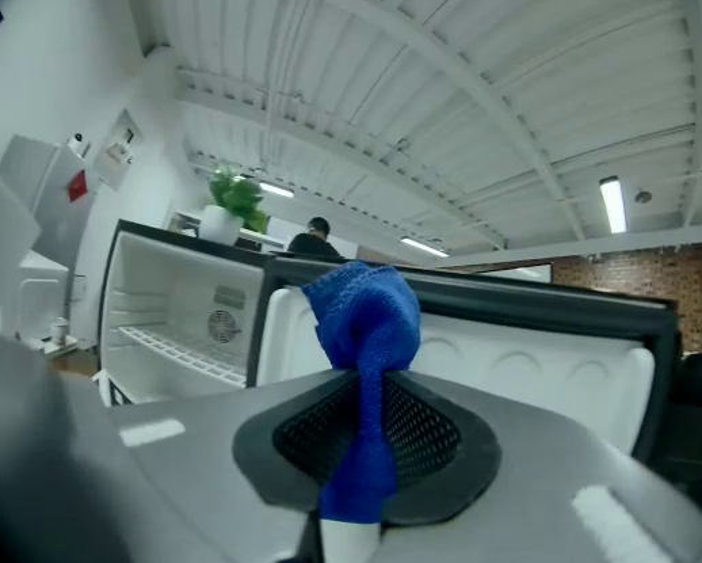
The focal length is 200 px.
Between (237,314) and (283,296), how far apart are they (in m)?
0.352

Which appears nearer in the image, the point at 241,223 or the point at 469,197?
the point at 241,223

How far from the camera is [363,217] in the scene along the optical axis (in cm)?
402.0

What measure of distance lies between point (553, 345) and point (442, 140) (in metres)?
2.323

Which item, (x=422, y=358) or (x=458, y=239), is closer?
(x=422, y=358)

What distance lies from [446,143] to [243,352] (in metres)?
2.374

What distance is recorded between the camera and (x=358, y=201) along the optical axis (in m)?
3.553

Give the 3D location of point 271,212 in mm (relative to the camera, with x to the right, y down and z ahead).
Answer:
(-1646, -1394, 3968)

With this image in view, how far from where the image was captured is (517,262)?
9.868 feet

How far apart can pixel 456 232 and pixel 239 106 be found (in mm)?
3888

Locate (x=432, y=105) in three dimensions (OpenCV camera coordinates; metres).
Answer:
(0.683, -1.539, 1.333)

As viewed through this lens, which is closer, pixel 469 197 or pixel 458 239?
pixel 469 197

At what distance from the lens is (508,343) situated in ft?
0.394

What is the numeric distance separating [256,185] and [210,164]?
376.1 cm

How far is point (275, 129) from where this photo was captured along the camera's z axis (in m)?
1.894

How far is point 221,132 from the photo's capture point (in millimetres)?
2242

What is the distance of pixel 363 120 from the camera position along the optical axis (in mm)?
1736

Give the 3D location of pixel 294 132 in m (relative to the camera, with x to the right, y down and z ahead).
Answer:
(-0.674, -1.667, 1.967)

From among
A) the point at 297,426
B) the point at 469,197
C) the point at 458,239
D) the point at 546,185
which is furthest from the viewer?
the point at 458,239

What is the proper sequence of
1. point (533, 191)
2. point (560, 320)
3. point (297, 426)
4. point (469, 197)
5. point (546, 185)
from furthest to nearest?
point (469, 197), point (533, 191), point (546, 185), point (560, 320), point (297, 426)

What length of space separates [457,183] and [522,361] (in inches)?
112.48

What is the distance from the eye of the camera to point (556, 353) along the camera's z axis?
0.331 feet

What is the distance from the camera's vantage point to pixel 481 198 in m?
2.352
